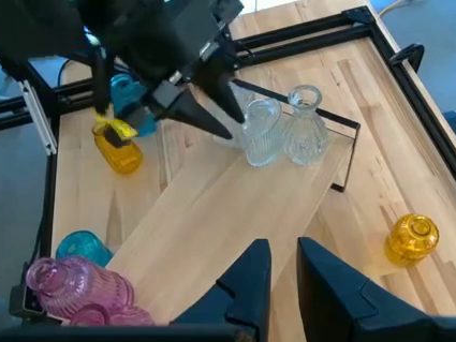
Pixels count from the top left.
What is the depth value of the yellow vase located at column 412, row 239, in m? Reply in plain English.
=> The distance from the camera to the yellow vase located at column 412, row 239 is 0.470 meters.
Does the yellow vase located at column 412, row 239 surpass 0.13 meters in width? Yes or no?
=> No.
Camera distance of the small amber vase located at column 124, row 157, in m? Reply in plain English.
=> Along the camera's viewing axis, the small amber vase located at column 124, row 157 is 0.660 meters out.
